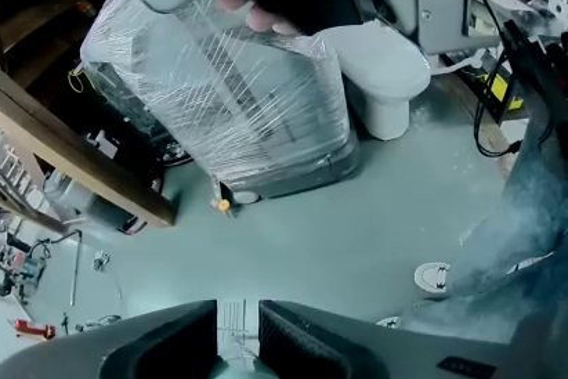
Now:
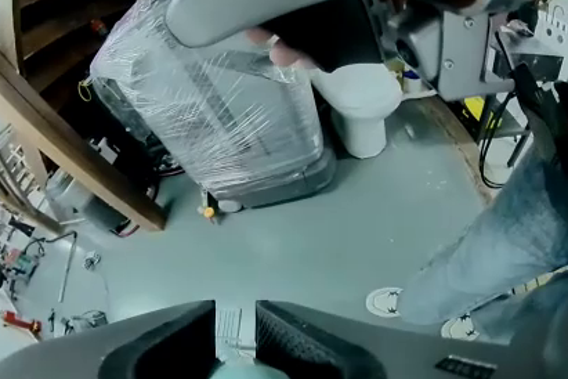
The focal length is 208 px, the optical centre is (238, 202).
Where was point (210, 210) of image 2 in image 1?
[225, 203]
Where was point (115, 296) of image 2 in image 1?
[129, 298]
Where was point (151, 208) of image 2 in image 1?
[158, 202]
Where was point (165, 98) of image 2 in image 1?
[173, 81]
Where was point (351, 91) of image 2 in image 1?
[379, 71]
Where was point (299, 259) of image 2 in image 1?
[326, 252]
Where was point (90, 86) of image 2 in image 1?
[81, 75]
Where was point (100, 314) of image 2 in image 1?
[115, 318]
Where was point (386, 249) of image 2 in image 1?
[416, 239]
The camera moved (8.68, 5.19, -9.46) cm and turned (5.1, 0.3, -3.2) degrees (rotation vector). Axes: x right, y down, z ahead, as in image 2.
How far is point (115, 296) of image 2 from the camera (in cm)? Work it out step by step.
In image 1: (129, 298)
Lens distortion: too large to triangulate
Depth ≈ 132.5 cm
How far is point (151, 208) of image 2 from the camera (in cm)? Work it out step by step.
In image 1: (158, 202)
Lens distortion: small
Corrected for the turn = (158, 202) rotated by (-5.1, -0.3, 3.2) degrees = (156, 216)
Shift in y = 216 - 208 = 8 px, too small to triangulate
Depth ≈ 140.6 cm
